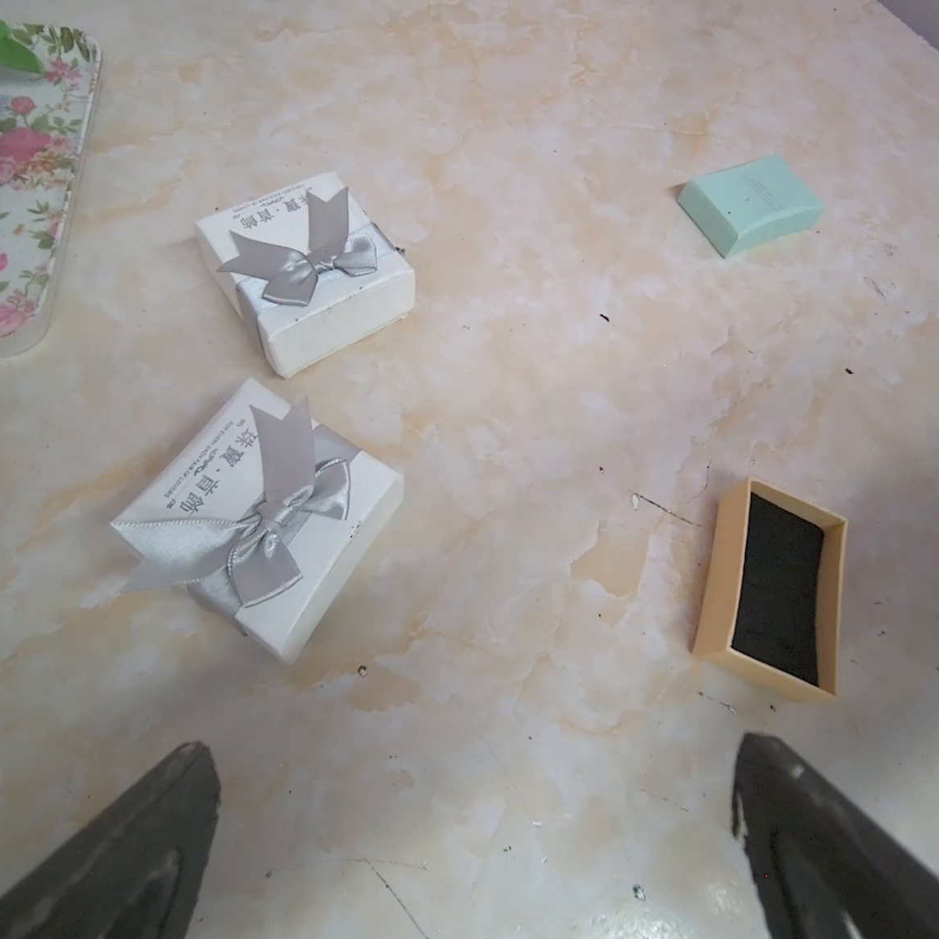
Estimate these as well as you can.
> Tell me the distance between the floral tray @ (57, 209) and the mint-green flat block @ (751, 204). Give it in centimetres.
about 39.4 centimetres
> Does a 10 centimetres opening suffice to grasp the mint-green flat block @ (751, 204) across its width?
yes
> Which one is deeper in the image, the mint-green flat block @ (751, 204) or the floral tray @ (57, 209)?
the mint-green flat block
